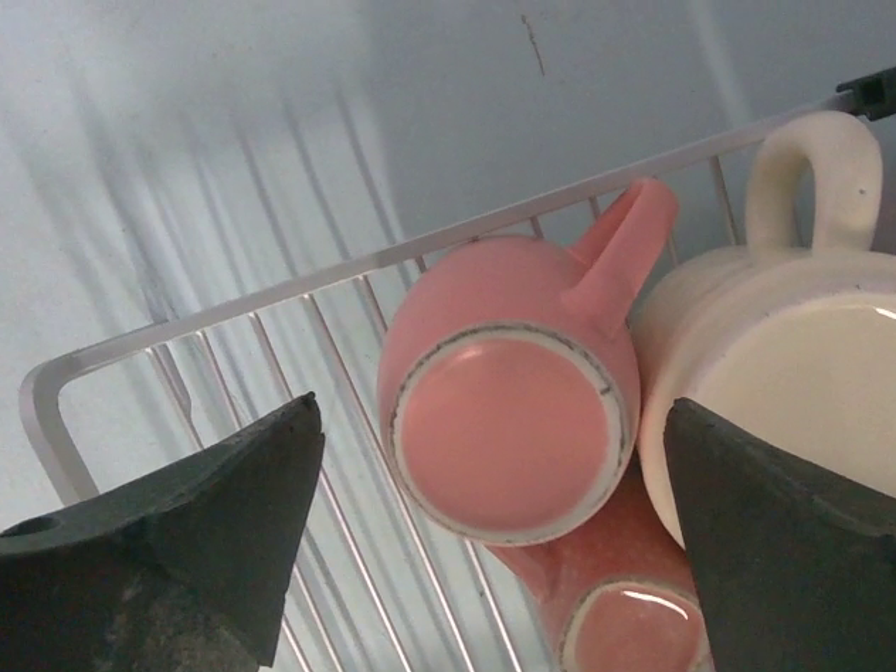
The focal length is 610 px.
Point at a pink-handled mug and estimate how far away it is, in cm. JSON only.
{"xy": [508, 379], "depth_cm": 14.3}
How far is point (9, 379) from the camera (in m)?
0.299
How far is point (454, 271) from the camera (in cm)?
17.3
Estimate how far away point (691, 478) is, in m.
0.129
